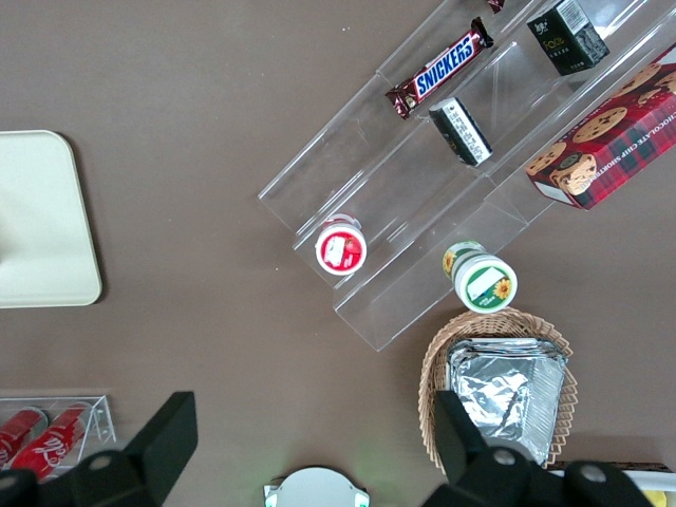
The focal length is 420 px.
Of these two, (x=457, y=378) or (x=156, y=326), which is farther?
(x=156, y=326)

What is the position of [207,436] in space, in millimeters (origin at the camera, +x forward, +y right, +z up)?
(701, -228, -311)

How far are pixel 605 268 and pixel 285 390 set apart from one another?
519mm

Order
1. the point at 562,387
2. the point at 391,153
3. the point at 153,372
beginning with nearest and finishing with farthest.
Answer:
the point at 391,153 < the point at 562,387 < the point at 153,372

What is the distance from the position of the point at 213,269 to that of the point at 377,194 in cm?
26.4

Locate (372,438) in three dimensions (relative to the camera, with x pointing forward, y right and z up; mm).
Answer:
(700, 46, -314)

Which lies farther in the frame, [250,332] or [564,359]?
[250,332]

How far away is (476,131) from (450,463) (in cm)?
36.2

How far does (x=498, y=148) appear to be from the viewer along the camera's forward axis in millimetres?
558

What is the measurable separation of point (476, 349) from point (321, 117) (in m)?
0.382

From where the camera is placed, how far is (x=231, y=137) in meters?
0.566

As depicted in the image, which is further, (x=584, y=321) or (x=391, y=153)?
(x=584, y=321)

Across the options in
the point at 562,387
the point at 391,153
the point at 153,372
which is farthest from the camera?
the point at 153,372

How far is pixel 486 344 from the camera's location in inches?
23.18

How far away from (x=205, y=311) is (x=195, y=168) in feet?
0.704

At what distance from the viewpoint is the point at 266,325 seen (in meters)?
0.643

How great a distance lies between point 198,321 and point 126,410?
0.695 ft

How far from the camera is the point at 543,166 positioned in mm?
406

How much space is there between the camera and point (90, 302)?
0.628 m

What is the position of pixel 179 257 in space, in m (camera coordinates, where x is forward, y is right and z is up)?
(0.614, -0.242, -0.010)

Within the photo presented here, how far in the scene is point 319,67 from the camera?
54.1 centimetres

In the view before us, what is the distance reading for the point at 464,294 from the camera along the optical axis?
14.92 inches

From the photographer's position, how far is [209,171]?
0.579 metres
